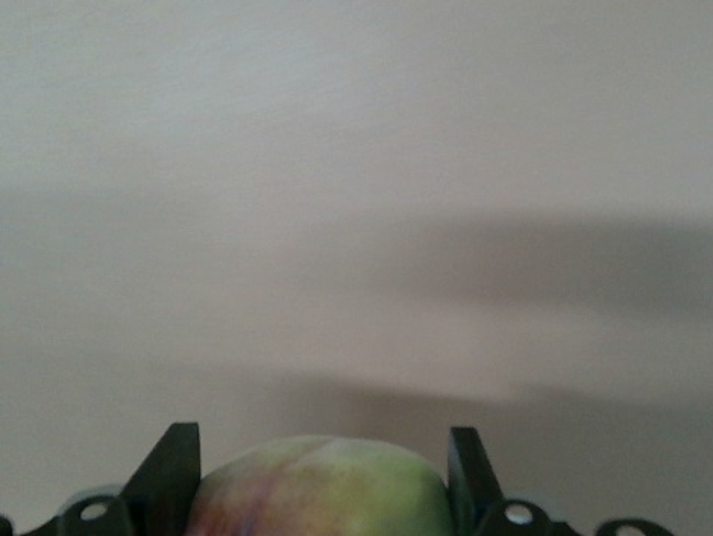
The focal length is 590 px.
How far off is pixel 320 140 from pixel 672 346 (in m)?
0.145

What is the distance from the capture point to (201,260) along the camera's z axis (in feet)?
0.757

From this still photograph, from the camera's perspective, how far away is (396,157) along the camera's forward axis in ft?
0.687

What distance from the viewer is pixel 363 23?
0.664 ft

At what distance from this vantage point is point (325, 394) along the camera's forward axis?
0.232m

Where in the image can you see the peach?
(317, 524)

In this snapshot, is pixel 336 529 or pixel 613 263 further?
pixel 613 263

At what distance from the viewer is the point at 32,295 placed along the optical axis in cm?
24.6

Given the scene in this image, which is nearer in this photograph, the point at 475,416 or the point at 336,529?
the point at 336,529

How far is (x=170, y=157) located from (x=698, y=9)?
0.192 meters

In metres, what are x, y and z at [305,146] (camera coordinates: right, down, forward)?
(-0.019, -0.045, 0.215)

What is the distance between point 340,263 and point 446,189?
0.048m

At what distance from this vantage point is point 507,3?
193 millimetres

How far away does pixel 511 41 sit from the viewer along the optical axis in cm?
19.5

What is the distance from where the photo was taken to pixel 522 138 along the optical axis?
200 mm

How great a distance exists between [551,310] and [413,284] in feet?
0.164

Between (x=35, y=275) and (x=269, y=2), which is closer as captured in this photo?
(x=269, y=2)

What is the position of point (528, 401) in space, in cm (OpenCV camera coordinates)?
(6.3, 4.9, 21.7)
